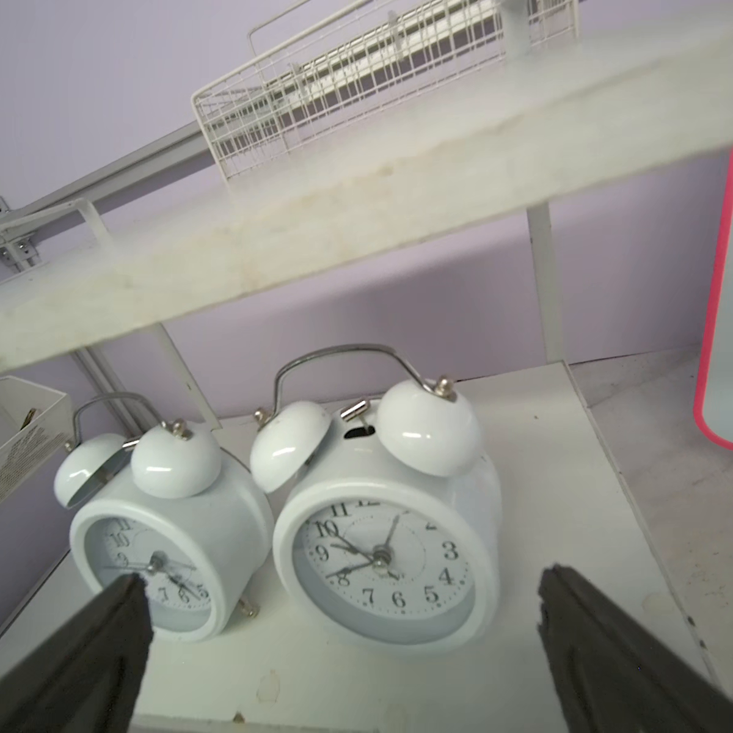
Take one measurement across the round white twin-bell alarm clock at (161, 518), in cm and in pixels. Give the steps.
Physical span ≈ 9.8 cm
Edge pixels: (70, 452), (248, 581)
Apparent span = √((248 − 70)² + (581 − 452)²) = 220 px
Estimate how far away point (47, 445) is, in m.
0.528
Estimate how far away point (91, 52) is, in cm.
47.7
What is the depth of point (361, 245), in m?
0.061
